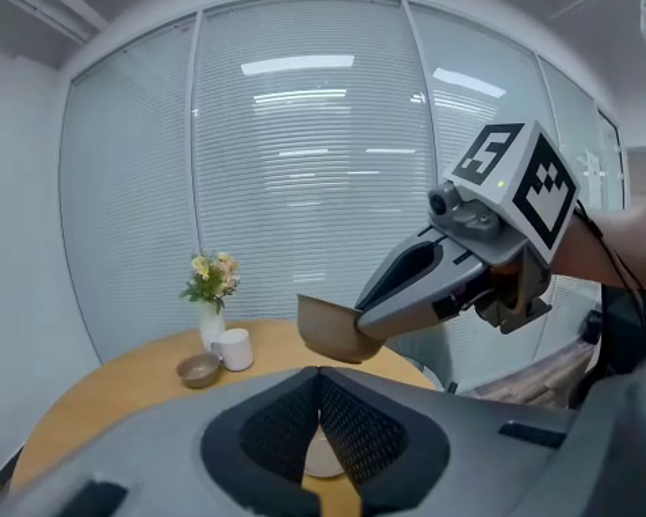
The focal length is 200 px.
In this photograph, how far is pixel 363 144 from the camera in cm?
82.5

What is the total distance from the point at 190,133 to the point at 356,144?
2.457ft

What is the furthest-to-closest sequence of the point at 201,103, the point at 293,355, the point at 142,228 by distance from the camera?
the point at 142,228 > the point at 201,103 > the point at 293,355

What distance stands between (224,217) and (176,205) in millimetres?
247

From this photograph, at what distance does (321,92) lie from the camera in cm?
77.2

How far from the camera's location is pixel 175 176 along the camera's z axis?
2.568 feet

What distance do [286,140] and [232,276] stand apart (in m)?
0.627

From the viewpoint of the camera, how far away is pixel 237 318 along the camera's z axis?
922 mm

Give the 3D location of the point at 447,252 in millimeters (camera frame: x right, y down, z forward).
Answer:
(94, -5, 141)

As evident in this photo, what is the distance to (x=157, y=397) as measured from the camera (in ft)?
1.166

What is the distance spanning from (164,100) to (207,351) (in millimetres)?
1165

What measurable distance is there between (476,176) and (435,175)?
0.925 meters

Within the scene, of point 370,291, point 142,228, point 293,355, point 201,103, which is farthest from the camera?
point 142,228

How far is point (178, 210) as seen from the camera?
81.0cm

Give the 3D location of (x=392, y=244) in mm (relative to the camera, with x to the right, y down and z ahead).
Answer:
(315, -66, 909)

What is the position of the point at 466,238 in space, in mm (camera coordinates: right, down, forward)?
(103, -15, 131)

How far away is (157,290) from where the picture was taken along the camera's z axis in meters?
0.865

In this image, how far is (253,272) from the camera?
89.0cm

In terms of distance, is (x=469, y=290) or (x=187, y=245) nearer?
(x=469, y=290)

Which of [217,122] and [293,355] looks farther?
[217,122]

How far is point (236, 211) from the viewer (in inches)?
33.08

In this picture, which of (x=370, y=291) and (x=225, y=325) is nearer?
(x=370, y=291)

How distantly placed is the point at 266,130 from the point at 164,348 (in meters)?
0.951
